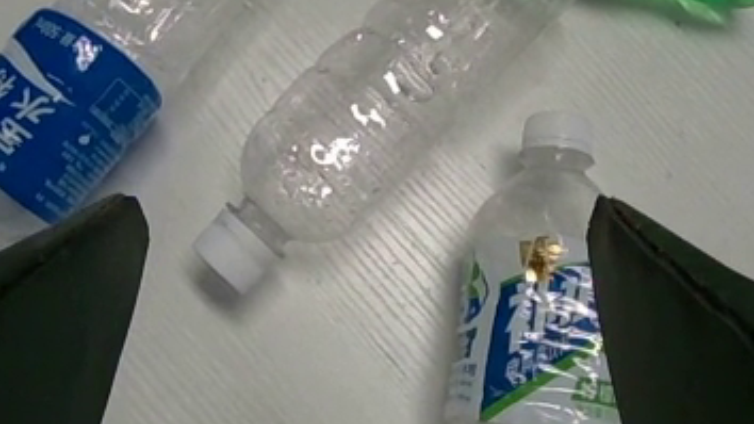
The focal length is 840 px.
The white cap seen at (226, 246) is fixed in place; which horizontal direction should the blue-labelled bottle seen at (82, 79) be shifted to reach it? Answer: right
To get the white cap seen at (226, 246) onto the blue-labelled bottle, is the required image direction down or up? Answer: up
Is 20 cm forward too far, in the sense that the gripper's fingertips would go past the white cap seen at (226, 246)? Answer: yes
